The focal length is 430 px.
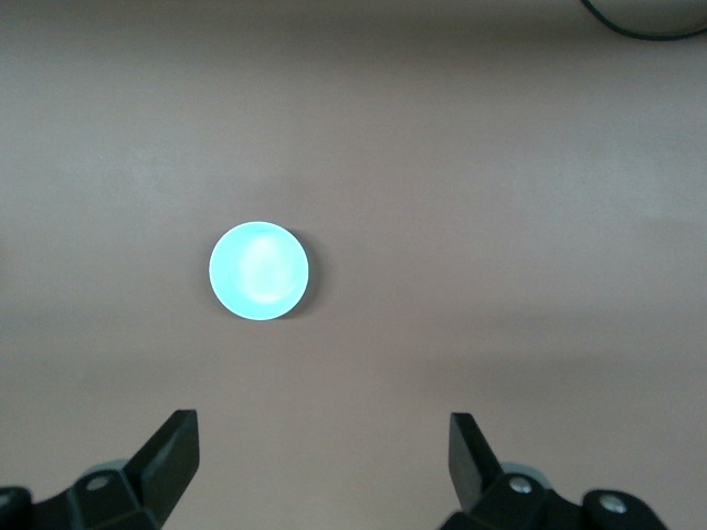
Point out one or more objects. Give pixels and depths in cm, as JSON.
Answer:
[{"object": "blue bowl", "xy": [259, 272], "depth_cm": 54.9}]

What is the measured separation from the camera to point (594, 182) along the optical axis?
55.4cm

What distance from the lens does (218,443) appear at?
58.0 centimetres

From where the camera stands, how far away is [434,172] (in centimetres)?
55.1

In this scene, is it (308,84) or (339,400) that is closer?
(308,84)

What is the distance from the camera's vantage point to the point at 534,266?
56.3 cm

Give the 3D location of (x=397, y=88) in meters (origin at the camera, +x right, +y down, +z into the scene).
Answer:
(0.052, -0.226, 0.542)

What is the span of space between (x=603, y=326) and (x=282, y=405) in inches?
17.55

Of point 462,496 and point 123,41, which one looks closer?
point 462,496

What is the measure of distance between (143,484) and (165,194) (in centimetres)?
50.1

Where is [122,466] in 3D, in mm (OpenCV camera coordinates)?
(-62, 53, 113)

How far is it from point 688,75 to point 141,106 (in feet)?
2.299

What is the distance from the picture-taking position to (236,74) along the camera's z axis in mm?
538

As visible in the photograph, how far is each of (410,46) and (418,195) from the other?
188 millimetres

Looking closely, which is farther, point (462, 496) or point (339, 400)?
point (339, 400)

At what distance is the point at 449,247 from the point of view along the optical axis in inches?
22.05

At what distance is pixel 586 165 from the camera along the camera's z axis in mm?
552

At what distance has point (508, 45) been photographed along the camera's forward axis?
53.8 cm
